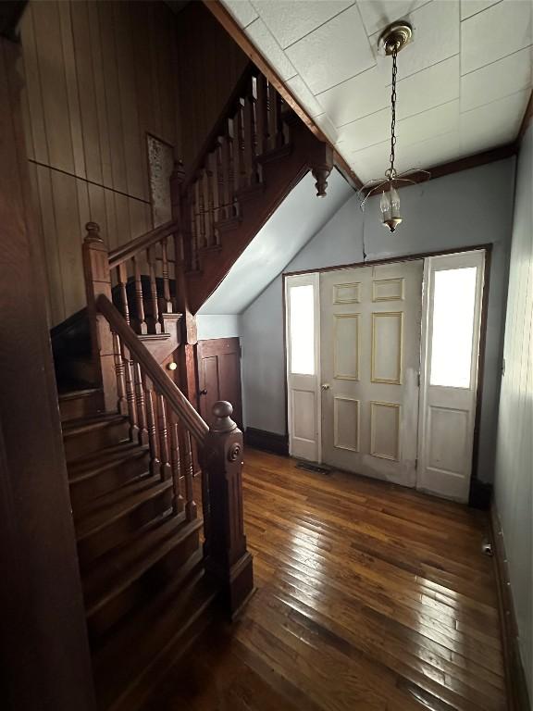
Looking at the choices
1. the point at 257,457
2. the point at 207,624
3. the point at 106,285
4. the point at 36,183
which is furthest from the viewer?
the point at 257,457

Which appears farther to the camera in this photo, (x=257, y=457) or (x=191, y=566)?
(x=257, y=457)

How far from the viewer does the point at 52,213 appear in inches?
100.0

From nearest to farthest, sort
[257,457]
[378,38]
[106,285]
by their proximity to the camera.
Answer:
[378,38] < [106,285] < [257,457]

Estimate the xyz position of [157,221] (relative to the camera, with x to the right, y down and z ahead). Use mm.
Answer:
(-1304, -1603, 3428)

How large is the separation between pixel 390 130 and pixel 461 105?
14.2 inches

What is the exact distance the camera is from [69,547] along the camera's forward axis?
0.72m

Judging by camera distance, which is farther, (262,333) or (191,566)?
(262,333)

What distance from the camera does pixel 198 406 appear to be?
3.05 metres

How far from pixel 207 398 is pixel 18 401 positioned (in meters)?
2.61

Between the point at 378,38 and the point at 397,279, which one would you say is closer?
the point at 378,38

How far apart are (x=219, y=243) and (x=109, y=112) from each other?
2.02 m

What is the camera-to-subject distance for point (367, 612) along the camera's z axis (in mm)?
1578

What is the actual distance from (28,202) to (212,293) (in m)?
1.83

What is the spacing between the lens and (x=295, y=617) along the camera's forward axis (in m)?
1.55

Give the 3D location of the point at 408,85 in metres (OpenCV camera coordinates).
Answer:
(0.70, -1.33, 1.41)

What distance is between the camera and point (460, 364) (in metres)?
2.38

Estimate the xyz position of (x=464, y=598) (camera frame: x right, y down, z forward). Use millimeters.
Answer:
(1147, 1404, 1652)

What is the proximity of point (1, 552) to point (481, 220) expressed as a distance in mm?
3073

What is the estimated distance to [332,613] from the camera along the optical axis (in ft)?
5.16

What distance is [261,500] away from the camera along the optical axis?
2.59 metres

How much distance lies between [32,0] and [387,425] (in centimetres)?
475

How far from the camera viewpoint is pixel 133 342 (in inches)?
68.1
